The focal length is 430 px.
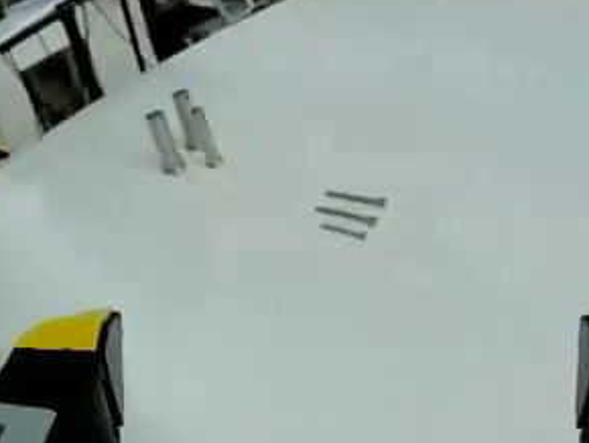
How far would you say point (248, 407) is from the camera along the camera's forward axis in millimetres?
230

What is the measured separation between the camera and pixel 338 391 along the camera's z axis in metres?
0.227

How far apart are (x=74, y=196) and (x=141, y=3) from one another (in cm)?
213.5

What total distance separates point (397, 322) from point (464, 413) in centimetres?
7.3

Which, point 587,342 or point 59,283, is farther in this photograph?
point 59,283

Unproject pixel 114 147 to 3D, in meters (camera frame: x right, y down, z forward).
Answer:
(-0.230, -0.085, 0.513)

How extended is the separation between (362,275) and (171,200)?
203 mm

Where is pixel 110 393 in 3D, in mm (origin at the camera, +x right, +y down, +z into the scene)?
(-37, 36, 78)

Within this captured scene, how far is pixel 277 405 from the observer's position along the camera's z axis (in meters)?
0.228

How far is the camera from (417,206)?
0.327 m

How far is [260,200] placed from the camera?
37.5cm

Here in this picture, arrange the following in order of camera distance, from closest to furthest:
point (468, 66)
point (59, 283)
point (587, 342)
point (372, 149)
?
point (587, 342), point (59, 283), point (372, 149), point (468, 66)

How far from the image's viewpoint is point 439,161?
1.193 feet

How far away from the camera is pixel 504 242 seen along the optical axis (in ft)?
0.910

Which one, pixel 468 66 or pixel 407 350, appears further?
pixel 468 66

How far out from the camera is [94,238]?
37.5 centimetres

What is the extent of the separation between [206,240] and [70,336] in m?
0.265

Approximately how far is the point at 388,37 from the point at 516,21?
0.234m

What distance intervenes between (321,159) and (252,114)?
0.147m

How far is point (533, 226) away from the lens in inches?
11.06

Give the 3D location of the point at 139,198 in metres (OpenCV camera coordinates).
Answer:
(-0.154, -0.018, 0.412)

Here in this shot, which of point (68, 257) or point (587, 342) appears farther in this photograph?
point (68, 257)

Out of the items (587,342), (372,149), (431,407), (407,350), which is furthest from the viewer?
(372,149)
